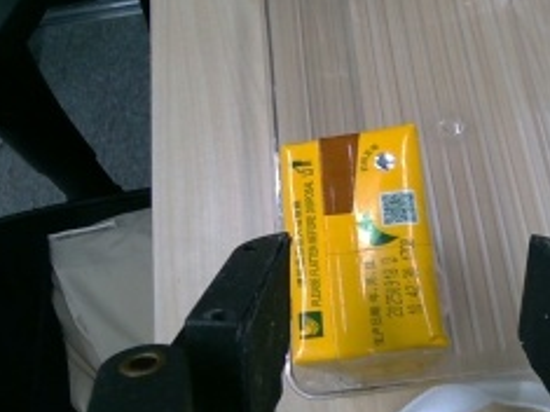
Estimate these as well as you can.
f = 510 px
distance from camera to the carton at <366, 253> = 13.1 centimetres
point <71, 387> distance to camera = 35.3 centimetres
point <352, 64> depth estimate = 29.1 centimetres
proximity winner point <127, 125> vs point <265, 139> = point <265, 139>
